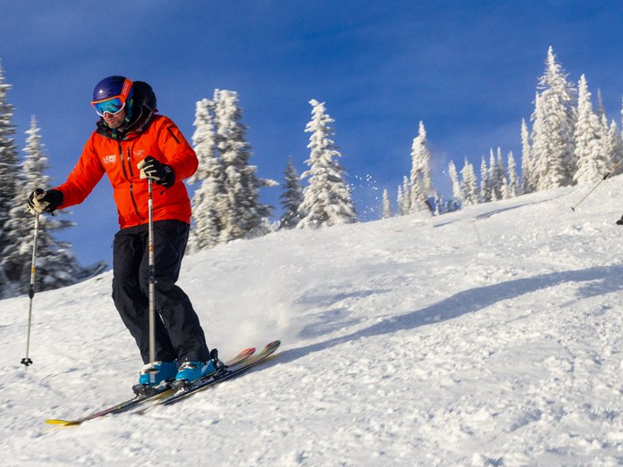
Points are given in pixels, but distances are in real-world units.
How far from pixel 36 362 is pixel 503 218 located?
35.7ft

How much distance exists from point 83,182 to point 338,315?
2.75 metres

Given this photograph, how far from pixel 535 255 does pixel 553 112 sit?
2308 inches

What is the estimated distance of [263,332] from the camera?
283 inches

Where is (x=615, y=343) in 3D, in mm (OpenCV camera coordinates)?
(2065, 746, 5252)

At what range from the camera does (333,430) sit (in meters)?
4.08

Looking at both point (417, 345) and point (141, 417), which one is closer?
point (141, 417)

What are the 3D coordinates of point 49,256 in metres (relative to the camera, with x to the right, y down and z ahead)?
(-10.88, 0.97, 29.87)

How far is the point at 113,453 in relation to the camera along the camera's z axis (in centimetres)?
415

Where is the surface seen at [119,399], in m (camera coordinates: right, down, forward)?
(-1.45, 1.25, 5.49)

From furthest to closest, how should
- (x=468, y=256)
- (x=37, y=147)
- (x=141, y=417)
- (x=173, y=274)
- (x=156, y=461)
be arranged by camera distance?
(x=37, y=147), (x=468, y=256), (x=173, y=274), (x=141, y=417), (x=156, y=461)

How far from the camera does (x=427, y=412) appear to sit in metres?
4.15

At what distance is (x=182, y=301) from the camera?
18.0 ft

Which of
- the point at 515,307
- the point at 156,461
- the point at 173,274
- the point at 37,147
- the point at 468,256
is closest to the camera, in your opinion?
the point at 156,461

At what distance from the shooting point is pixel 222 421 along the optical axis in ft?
14.7

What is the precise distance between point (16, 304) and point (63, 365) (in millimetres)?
4183

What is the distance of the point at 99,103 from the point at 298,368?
247cm

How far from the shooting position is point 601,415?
3917mm

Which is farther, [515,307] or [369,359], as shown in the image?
[515,307]

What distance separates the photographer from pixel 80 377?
611 cm

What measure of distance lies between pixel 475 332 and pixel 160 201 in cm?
260

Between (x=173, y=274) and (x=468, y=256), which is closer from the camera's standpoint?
(x=173, y=274)

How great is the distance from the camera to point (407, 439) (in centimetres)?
382
